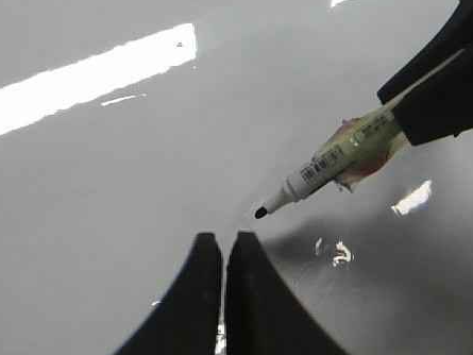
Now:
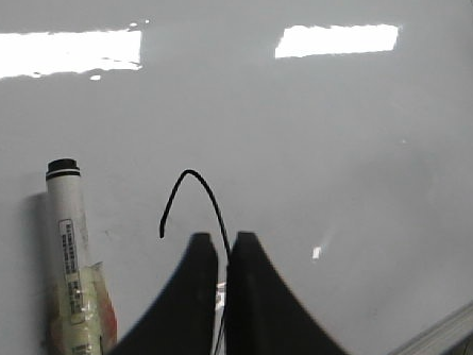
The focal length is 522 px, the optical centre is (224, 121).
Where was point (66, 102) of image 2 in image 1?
[126, 147]
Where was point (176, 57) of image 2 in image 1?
[219, 68]
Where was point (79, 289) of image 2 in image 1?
hidden
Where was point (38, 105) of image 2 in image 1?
[102, 159]
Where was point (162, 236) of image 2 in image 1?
hidden
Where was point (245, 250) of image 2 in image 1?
on the gripper
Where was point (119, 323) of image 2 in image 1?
hidden
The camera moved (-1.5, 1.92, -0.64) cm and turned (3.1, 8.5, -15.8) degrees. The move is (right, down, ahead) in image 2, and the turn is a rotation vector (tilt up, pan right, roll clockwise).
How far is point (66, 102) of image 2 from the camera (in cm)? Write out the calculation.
Same point in image 1: (126, 147)
Lens distortion: small
With the camera's turn undone = (126, 147) rotated by (-3.1, -8.5, 15.8) degrees = (36, 137)
Parallax in y = 137 - 102 = 35 px
Pixels from centre = 137 - 121 = 16 px
Depth = (focal length * move down - pixels from centre * move ahead) / parallax = (522 * 1.92 - 16 * (-0.64)) / 35 = (1002.24 - (-10.24)) / 35 = 1012.48 / 35 = 28.9 cm
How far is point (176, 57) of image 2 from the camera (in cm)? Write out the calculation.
Same point in image 1: (219, 68)
Lens distortion: small
With the camera's turn undone = (219, 68) rotated by (-3.1, -8.5, 15.8) degrees = (153, 86)
Parallax in y = 86 - 57 = 29 px
Pixels from centre = 86 - 121 = -35 px
Depth = (focal length * move down - pixels from centre * move ahead) / parallax = (522 * 1.92 - (-35) * (-0.64)) / 29 = (1002.24 - 22.4) / 29 = 979.84 / 29 = 33.8 cm
